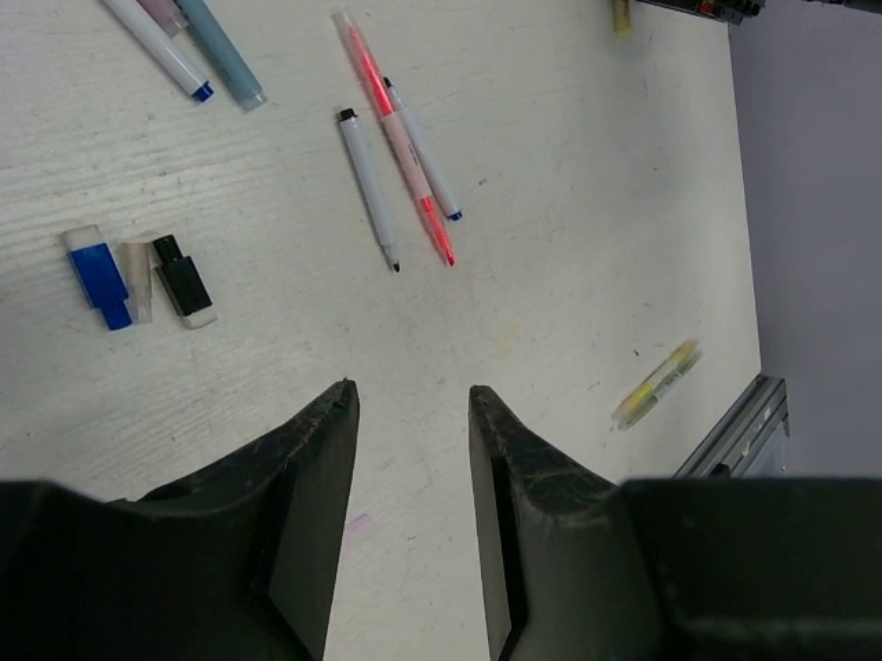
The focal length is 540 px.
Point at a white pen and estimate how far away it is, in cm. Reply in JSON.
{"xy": [356, 145], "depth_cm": 27.7}
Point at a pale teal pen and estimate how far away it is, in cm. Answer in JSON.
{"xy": [207, 30], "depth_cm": 22.4}
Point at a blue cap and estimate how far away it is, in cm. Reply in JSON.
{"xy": [203, 92], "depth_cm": 22.7}
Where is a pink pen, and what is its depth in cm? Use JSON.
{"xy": [363, 58], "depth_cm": 27.8}
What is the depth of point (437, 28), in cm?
31.4
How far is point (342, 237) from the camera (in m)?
0.28
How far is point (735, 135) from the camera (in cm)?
58.8
